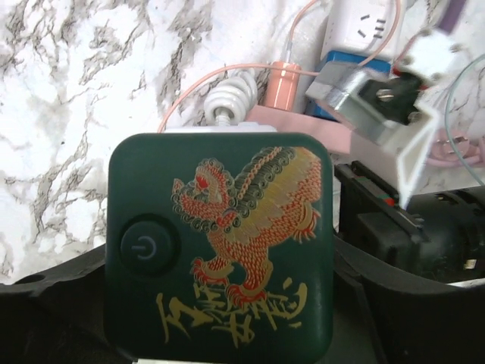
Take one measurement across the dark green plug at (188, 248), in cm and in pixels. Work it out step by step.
Physical size ~ 5.6 cm
Endpoints: (105, 248), (332, 248)
Size in pixels = 332 - 105 = 227 px
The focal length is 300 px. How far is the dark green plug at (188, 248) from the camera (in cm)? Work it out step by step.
Distance = focal length * physical size / size in pixels = 300 * 5.6 / 227 = 7.4 cm
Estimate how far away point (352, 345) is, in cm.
7.4
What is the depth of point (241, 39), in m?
0.32
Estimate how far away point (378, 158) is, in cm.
16.2
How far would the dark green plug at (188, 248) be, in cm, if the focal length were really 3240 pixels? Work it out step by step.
Distance = focal length * physical size / size in pixels = 3240 * 5.6 / 227 = 79.9 cm
